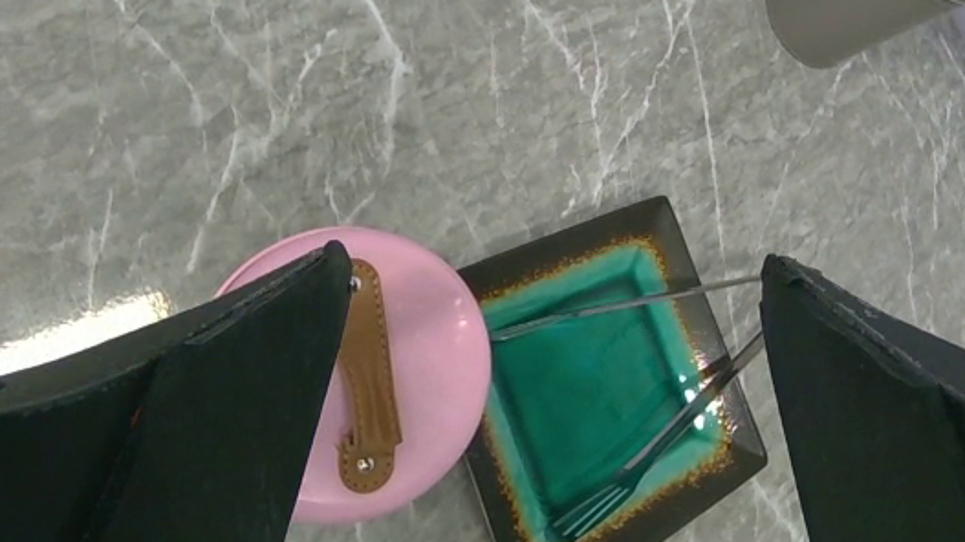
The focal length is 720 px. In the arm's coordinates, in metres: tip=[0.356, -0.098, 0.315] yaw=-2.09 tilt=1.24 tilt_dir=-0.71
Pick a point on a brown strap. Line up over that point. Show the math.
Brown strap: pixel (365, 372)
Where the gripper would land: (390, 328)
Gap right in the image ≈ -0.008 m
Gap up in the image ≈ -0.016 m
Image right, in the arm's axes = (cos(yaw), sin(yaw)) = (cos(-2.09), sin(-2.09)) = (-0.496, -0.868)
Image up, in the arm's axes = (-sin(yaw), cos(yaw)) = (0.868, -0.496)
Move = gap right × image right + gap up × image up = -0.008 × (-0.496, -0.868) + (-0.016) × (0.868, -0.496) = (-0.010, 0.015) m
New position = tip + move = (0.356, -0.098) + (-0.010, 0.015) = (0.346, -0.083) m
Length of the move = √((-0.010)² + 0.015²) = 0.018 m
Already lined up (within 0.02 m)? 0.018 < 0.02, so yes
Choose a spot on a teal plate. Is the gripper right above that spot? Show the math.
Teal plate: pixel (548, 434)
Where the gripper would land: (390, 328)
Gap right in the image ≈ 0.143 m
Gap up in the image ≈ -0.042 m
Image right, in the arm's axes = (cos(yaw), sin(yaw)) = (cos(-2.09), sin(-2.09)) = (-0.496, -0.868)
Image up, in the arm's axes = (-sin(yaw), cos(yaw)) = (0.868, -0.496)
Move = gap right × image right + gap up × image up = 0.143 × (-0.496, -0.868) + (-0.042) × (0.868, -0.496) = (-0.107, -0.103) m
New position = tip + move = (0.356, -0.098) + (-0.107, -0.103) = (0.249, -0.201) m
Length of the move = √((-0.107)² + (-0.103)²) = 0.149 m
Lined up (within 0.02 m)? 0.149 ≥ 0.02, so no
